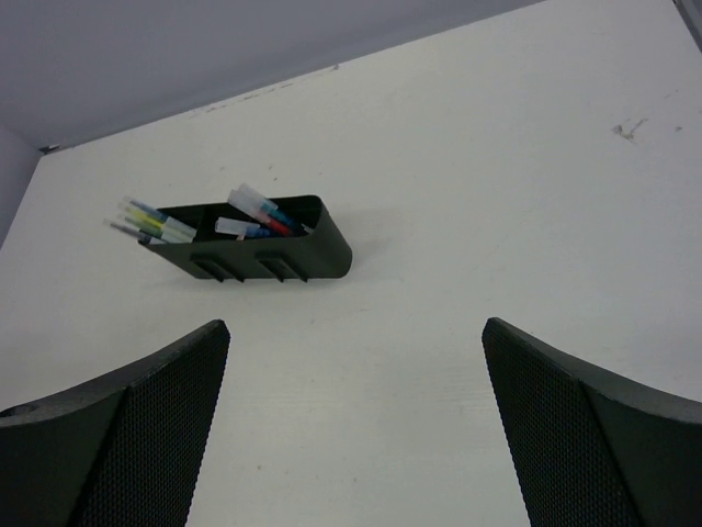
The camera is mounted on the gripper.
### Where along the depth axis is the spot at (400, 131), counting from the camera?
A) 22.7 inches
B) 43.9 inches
A

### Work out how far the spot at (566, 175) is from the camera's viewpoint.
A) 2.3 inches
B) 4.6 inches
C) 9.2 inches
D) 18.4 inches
D

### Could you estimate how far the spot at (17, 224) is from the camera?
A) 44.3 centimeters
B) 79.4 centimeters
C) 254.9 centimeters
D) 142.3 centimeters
B

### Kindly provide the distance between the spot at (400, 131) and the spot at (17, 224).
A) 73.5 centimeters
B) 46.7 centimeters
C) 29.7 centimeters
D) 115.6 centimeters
A

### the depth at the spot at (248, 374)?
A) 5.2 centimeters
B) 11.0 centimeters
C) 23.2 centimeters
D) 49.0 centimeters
D

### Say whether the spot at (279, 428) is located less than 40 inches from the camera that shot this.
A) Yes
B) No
A

